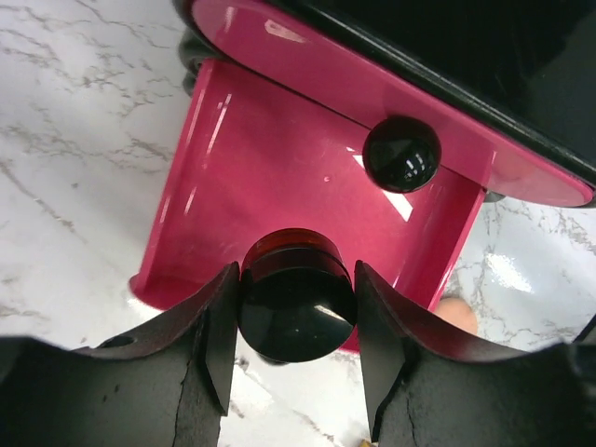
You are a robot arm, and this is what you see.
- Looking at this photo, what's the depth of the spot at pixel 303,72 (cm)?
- about 13.4 cm
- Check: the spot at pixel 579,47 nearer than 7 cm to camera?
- no
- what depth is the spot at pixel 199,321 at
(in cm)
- about 8.8 cm
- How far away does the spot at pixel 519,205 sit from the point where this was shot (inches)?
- about 14.0 in
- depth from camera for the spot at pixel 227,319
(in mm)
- about 111 mm
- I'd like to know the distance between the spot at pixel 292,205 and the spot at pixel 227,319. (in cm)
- about 12.4 cm
